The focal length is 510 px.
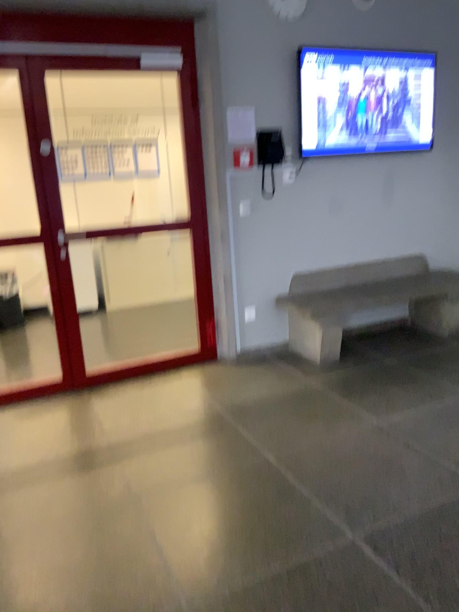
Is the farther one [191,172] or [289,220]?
[289,220]

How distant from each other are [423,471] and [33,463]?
188 cm

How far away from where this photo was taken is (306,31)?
3.65 m

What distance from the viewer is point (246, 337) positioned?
13.0 ft

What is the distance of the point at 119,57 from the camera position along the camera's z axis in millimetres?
3217

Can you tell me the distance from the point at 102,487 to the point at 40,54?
249 cm

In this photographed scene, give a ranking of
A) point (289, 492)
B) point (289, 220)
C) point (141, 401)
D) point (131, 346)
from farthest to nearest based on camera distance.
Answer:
point (131, 346), point (289, 220), point (141, 401), point (289, 492)

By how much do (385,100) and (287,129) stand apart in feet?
2.83

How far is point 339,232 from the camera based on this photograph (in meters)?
4.10

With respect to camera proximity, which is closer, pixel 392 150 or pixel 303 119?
pixel 303 119

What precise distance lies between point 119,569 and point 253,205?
2.59 metres

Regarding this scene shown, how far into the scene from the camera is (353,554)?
1851 mm

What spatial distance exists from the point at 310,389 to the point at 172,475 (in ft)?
3.90

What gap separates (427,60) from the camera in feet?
13.2

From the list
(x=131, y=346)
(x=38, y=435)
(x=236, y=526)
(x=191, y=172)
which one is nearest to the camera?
(x=236, y=526)

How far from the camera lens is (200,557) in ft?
6.15

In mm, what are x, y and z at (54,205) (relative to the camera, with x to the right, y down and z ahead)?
(-1124, -607, 3307)

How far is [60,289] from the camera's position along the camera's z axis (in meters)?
3.38

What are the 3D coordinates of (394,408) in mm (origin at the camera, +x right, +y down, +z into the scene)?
(954, 630, 2934)

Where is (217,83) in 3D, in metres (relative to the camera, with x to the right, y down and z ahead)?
(-0.07, -1.47, 3.48)

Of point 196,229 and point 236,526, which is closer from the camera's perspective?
point 236,526

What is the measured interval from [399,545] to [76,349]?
7.88 feet

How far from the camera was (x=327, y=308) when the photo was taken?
11.8 ft
